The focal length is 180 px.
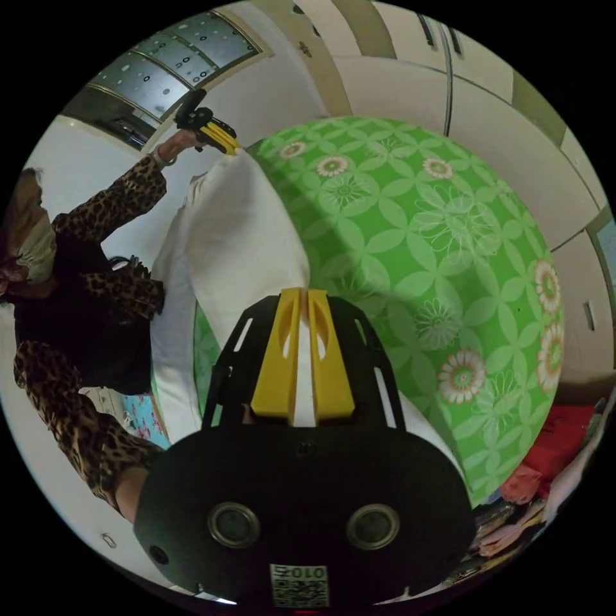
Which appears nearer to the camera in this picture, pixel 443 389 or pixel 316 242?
pixel 443 389

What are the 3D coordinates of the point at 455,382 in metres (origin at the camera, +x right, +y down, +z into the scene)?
(0.174, 0.080, 0.158)

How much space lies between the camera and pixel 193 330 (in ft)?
1.119

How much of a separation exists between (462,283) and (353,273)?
0.139 metres

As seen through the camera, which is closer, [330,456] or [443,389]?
[330,456]

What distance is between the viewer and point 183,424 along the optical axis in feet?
1.141

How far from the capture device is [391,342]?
0.193 m

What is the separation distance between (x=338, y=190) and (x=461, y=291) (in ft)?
0.731

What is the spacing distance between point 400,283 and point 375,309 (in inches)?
1.72

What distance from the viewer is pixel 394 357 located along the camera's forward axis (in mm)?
190

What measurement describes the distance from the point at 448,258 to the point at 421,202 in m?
0.088

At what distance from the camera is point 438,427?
0.158 meters

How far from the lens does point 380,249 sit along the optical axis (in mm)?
205

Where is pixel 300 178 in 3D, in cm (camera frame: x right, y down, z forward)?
(-1.3, -24.1, 26.3)

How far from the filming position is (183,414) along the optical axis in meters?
0.349

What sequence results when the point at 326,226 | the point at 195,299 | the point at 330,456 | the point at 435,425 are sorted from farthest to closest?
1. the point at 195,299
2. the point at 326,226
3. the point at 435,425
4. the point at 330,456

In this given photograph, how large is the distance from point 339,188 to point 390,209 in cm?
8.9

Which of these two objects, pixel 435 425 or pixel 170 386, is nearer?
pixel 435 425

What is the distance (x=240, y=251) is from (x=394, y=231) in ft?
0.816

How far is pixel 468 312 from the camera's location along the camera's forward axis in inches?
6.25

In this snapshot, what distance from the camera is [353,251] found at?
21.9 centimetres

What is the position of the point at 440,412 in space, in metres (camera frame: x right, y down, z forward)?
(0.160, 0.118, 0.160)

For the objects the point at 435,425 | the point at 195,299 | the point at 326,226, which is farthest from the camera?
the point at 195,299
